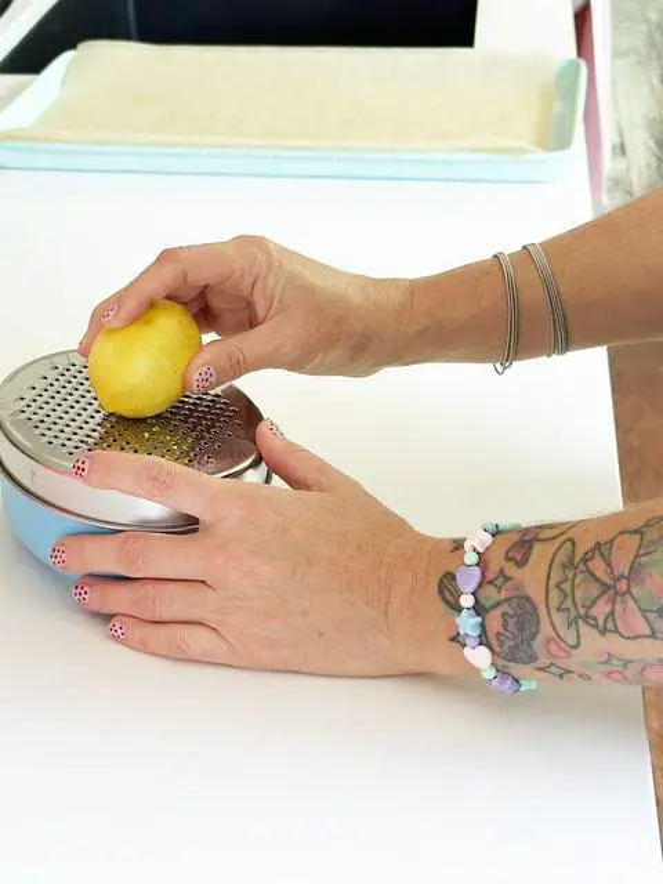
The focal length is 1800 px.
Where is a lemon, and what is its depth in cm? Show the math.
Position in the image: (144, 361)
Endpoints: (102, 408), (188, 311)
Apparent size = sqrt((188 - 102)^2 + (408 - 311)^2) = 130 px
Physical size ≈ 6.0 cm
Depth = focal length * physical size / apparent size = 1800 * 6.0 / 130 = 83.1 cm
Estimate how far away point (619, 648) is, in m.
0.738
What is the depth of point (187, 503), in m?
0.791
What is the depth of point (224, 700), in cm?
77.1
